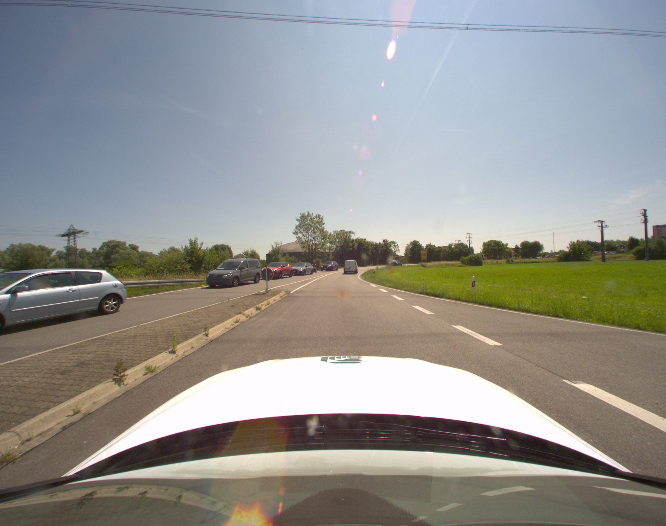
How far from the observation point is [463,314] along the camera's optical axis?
7400mm

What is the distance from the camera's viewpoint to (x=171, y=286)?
1497 centimetres

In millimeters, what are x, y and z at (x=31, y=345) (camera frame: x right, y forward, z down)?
(-5831, 5020, 1581)

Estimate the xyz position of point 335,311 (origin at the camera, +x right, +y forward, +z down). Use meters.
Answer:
(0.09, 7.93, 1.51)

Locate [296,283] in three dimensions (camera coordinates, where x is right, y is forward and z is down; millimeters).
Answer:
(-2663, 18717, 1461)

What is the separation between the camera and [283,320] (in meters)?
6.74

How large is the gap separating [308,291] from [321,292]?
83 centimetres

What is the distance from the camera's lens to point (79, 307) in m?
7.23

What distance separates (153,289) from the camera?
13.5 m

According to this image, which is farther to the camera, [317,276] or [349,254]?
[349,254]

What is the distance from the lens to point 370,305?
904cm

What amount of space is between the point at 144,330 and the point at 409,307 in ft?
24.2

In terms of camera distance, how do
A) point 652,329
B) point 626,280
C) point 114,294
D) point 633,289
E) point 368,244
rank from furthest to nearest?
point 368,244, point 626,280, point 633,289, point 114,294, point 652,329

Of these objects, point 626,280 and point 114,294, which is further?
point 626,280

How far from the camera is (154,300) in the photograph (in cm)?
1075

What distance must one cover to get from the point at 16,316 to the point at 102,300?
6.20 ft

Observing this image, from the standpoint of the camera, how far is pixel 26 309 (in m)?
6.12

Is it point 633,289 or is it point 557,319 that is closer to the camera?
point 557,319

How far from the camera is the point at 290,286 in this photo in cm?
1629

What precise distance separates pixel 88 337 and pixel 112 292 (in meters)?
3.12

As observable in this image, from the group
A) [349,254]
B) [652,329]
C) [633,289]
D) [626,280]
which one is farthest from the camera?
[349,254]

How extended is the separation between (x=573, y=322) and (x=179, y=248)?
3263cm

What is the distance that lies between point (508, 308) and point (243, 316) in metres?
8.61
